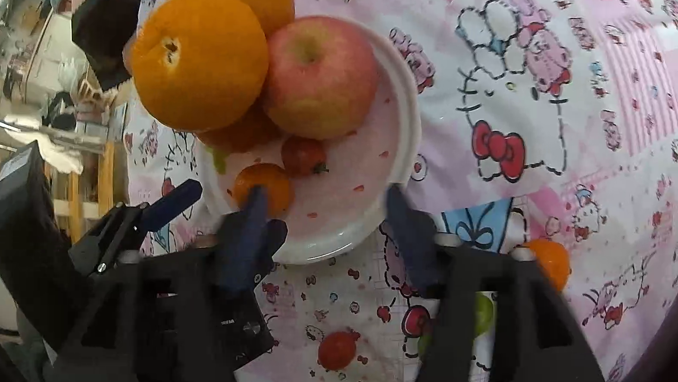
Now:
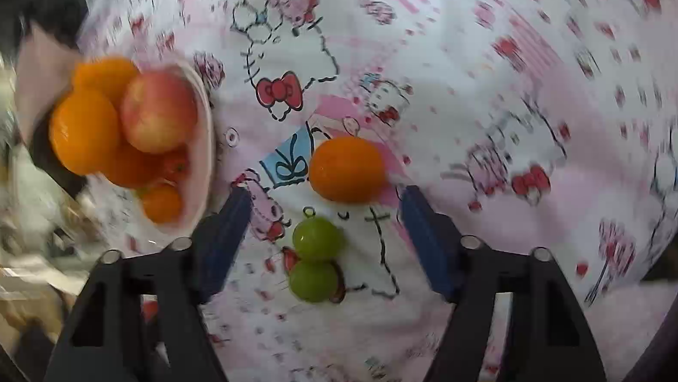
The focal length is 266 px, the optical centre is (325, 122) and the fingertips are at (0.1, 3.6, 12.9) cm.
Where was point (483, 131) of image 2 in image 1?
[620, 273]
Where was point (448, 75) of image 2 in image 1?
[627, 222]
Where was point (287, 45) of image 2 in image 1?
[522, 103]
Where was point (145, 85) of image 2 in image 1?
[332, 34]
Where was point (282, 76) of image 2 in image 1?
[507, 134]
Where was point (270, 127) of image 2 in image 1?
[471, 182]
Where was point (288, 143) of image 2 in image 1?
[482, 208]
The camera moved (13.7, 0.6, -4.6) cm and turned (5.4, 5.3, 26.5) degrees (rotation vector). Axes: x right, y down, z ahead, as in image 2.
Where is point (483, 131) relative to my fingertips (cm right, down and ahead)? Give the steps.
Same point in image 1: (620, 273)
Lens distortion: too large to triangulate
Estimated depth ≈ 12.8 cm
Right of the camera ≈ 8.7 cm
Down from the camera ≈ 0.5 cm
Offset = (right, down, depth) − fingertips = (8.7, 0.5, 12.8) − (0.1, 3.6, 12.9) = (8.6, -3.1, -0.1) cm
Between the fingers? no
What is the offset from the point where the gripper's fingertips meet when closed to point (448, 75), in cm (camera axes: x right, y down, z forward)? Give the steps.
Same point in image 1: (627, 222)
Lens distortion: too large to triangulate
Estimated depth ≈ 14.0 cm
Right of the camera ≈ 7.0 cm
Down from the camera ≈ -2.7 cm
Offset = (right, down, depth) − fingertips = (7.0, -2.7, 14.0) − (0.1, 3.6, 12.9) = (6.9, -6.3, 1.1) cm
Between the fingers? no
